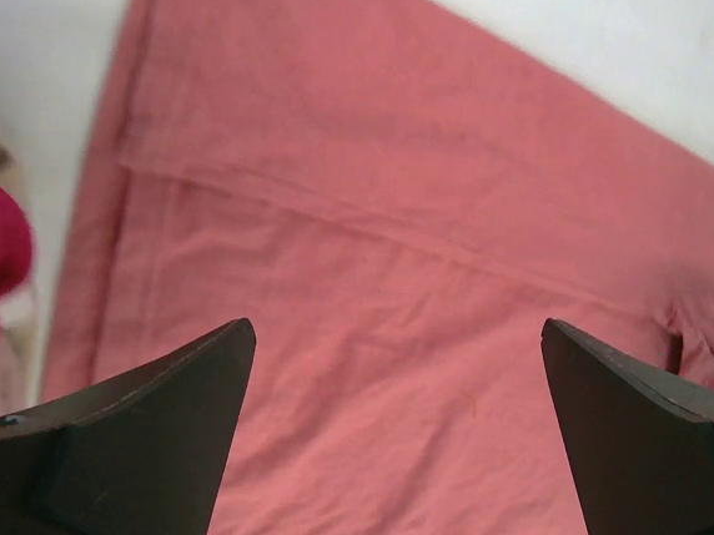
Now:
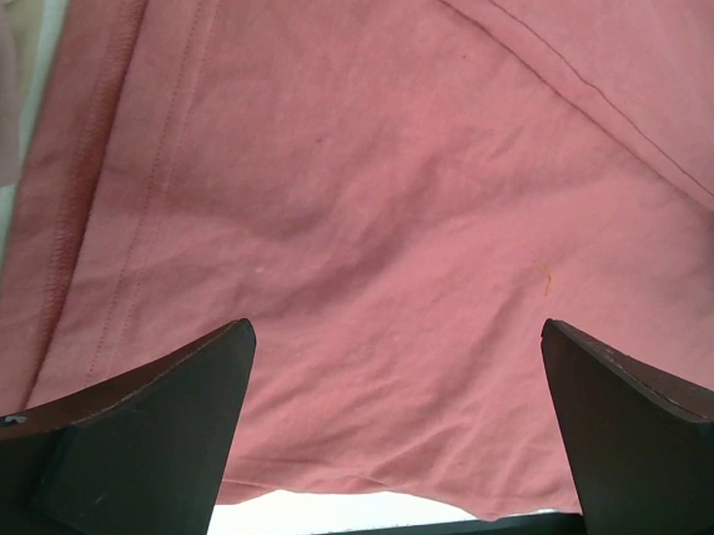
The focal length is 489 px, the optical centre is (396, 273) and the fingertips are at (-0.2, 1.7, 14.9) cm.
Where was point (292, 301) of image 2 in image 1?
[245, 471]
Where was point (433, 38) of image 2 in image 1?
[334, 253]
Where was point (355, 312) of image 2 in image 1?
[298, 467]
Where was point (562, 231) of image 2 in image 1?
[481, 364]
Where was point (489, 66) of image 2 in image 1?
[387, 261]
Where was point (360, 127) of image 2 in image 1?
[283, 332]
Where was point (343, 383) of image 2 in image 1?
[298, 520]
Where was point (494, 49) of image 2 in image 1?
[390, 247]
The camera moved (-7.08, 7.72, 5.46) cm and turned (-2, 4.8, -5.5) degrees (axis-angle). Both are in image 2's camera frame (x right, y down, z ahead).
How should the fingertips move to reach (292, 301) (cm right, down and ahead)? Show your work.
In image 1: (245, 471)
Lens distortion: small
With the camera's turn undone = (245, 471) rotated by (2, -4.8, 5.5) degrees = (183, 440)
Disparity in y = 440 - 301 = 139 px
Pixels from centre = 440 - 273 = 167 px
Depth = (focal length · move down - pixels from centre · move ahead) / disparity = (489 · 7.72 - 167 · 5.46) / 139 = (3775.08 - 911.82) / 139 = 2863.26 / 139 = 20.6 cm
Right of the camera = (x - centre x) · depth / focal length = (292 - 396) · 20.6 / 489 = -4.4 cm
Down from the camera = (y - centre y) · depth / focal length = (301 - 273) · 20.6 / 489 = 1.2 cm
From the fingertips = (right, down, depth) - fingertips = (-4.4, 1.2, 20.6) - (-0.2, 1.7, 14.9) = (-4.2, -0.5, 5.7) cm
Between the fingers? no
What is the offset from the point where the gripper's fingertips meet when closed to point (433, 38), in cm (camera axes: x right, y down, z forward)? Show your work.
In image 1: (334, 253)
Lens distortion: small
With the camera's turn undone = (334, 253) rotated by (2, -4.8, 5.5) degrees = (295, 228)
Disparity in y = 228 - 38 = 190 px
Pixels from centre = 228 - 273 = -45 px
Depth = (focal length · move down - pixels from centre · move ahead) / disparity = (489 · 7.72 - (-45) · 5.46) / 190 = (3775.08 - (-245.7)) / 190 = 4020.78 / 190 = 21.2 cm
Right of the camera = (x - centre x) · depth / focal length = (433 - 396) · 21.2 / 489 = 1.6 cm
Down from the camera = (y - centre y) · depth / focal length = (38 - 273) · 21.2 / 489 = -10.2 cm
From the fingertips = (right, down, depth) - fingertips = (1.6, -10.2, 21.2) - (-0.2, 1.7, 14.9) = (1.8, -11.9, 6.3) cm
Between the fingers? no
